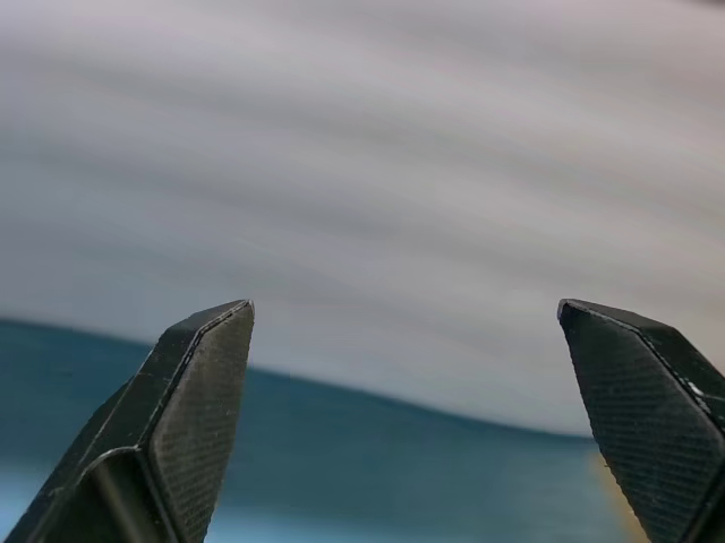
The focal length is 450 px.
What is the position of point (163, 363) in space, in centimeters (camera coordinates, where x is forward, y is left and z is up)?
(7.0, 3.1, -1.4)

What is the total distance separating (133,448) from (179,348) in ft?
0.063

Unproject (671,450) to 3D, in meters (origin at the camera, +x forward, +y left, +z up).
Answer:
(0.066, -0.047, -0.027)

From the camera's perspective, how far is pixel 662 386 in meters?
0.068

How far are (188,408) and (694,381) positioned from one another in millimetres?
76

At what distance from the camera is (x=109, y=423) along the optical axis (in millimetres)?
61

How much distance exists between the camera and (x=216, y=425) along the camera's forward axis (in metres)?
0.078

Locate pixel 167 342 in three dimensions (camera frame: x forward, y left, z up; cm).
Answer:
(7.5, 3.2, -1.2)

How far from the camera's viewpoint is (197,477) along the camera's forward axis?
0.070 m

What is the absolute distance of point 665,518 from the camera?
0.067 m

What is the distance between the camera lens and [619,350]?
0.264 ft

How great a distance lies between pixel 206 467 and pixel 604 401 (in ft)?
0.242

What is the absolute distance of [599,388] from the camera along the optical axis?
3.42 inches

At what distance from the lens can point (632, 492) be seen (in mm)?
75

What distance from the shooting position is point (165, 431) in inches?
2.44

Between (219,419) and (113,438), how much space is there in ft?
0.075

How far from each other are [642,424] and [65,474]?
0.086 metres
